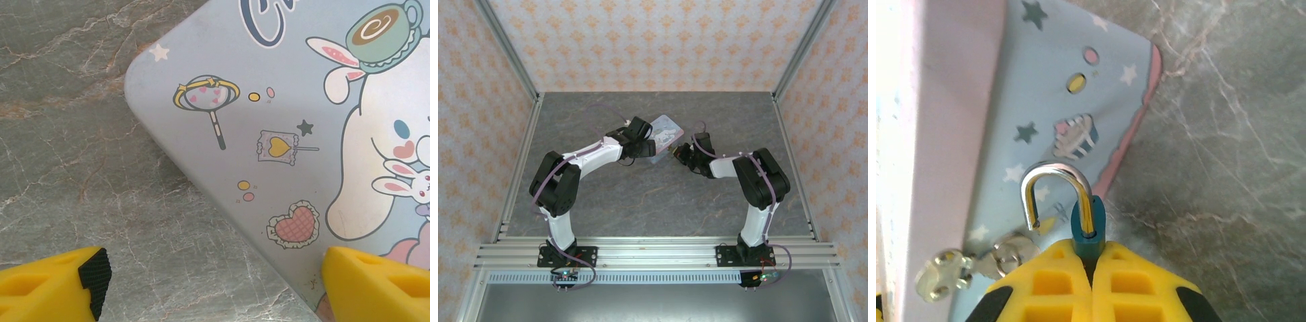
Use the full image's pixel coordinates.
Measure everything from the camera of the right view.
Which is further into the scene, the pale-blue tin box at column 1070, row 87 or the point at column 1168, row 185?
point at column 1168, row 185
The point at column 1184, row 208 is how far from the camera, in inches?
3.5
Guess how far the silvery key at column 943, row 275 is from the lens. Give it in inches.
3.2
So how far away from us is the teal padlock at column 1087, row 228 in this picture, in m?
0.080
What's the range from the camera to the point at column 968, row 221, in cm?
7.8
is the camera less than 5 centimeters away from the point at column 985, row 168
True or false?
false
